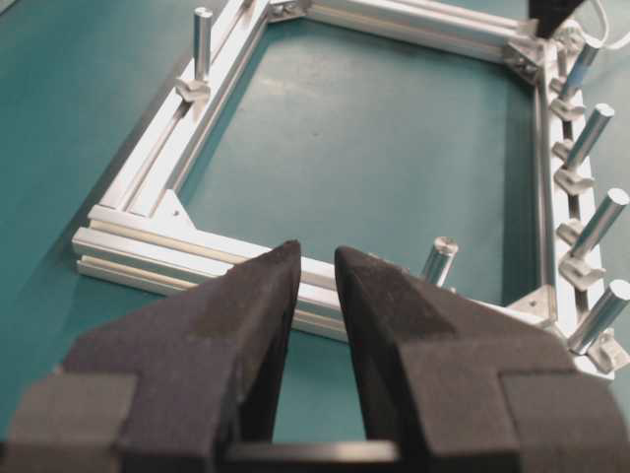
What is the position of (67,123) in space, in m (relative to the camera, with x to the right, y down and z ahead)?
(-0.172, -0.079, 0.453)

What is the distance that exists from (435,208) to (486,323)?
360 mm

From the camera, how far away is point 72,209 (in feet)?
1.312

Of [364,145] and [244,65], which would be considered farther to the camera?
[244,65]

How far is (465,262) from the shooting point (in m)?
0.411

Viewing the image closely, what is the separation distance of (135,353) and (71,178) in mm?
367

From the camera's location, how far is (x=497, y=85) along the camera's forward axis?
0.555 meters

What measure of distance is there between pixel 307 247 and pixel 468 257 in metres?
0.107

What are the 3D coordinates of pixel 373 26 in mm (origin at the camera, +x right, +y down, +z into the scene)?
(65, -193, 584)

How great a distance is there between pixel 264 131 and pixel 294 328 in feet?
0.579

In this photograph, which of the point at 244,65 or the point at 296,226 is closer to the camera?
the point at 296,226

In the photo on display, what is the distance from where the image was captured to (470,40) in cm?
56.9

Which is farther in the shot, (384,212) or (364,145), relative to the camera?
(364,145)

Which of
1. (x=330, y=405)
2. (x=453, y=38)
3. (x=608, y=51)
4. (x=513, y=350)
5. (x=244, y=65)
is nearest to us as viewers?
(x=513, y=350)

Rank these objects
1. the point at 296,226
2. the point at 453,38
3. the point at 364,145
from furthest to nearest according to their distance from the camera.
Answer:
1. the point at 453,38
2. the point at 364,145
3. the point at 296,226

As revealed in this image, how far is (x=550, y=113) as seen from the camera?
0.490 meters

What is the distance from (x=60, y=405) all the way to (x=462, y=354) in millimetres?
48

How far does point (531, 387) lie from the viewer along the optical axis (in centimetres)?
7.2

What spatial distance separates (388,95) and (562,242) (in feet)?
0.647

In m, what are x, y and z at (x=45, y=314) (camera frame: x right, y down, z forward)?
(-0.144, 0.046, 0.347)

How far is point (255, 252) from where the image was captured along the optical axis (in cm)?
36.4

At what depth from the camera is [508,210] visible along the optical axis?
449 millimetres

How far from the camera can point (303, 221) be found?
16.44 inches
